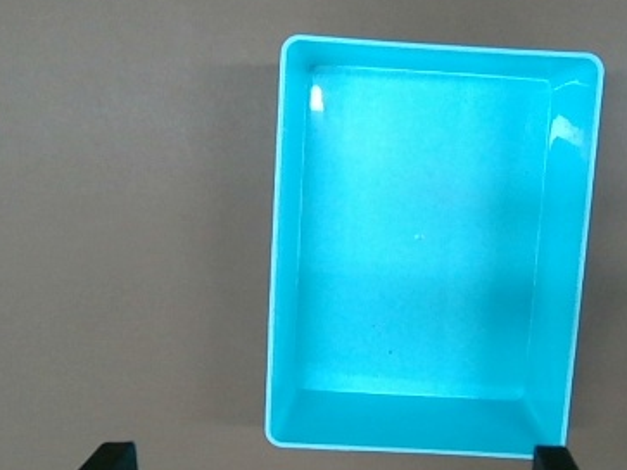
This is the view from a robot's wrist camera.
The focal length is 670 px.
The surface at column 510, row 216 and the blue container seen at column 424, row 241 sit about 0.08 m from each other.
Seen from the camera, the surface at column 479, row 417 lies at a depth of 0.59 m.
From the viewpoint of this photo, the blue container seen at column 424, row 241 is 0.61 m away.
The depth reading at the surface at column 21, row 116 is 0.62 m.
